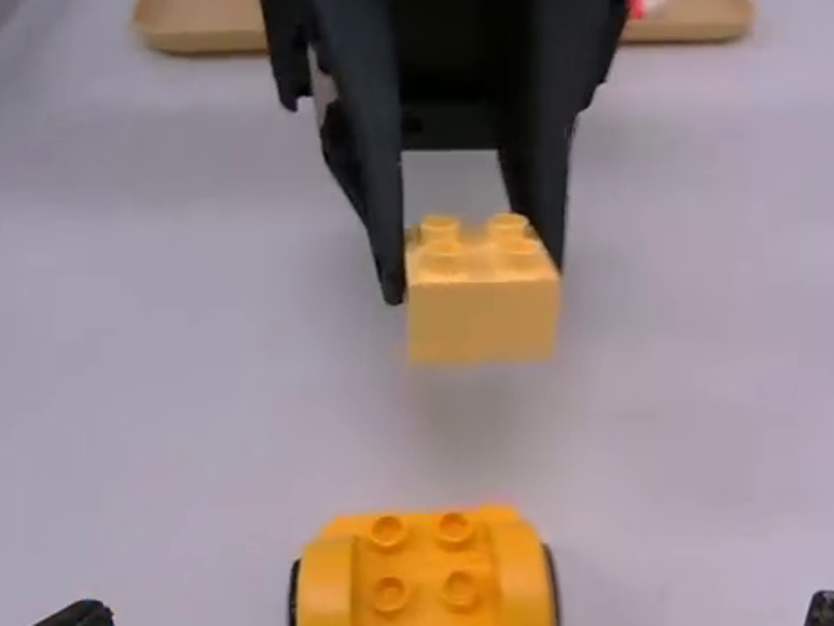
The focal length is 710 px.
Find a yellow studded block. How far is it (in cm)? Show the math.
Position in the image: (480, 286)
Edges: (408, 290), (558, 286)
Size in pixels = √((558 - 408)² + (290 - 286)²) = 150 px
Actual size ≈ 3.2 cm
Distance from the camera = focal length × actual size / size in pixels = 710 × 3.2 / 150 = 15.1 cm
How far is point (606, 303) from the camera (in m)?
0.274
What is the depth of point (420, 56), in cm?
20.2
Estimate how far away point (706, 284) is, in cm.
28.3
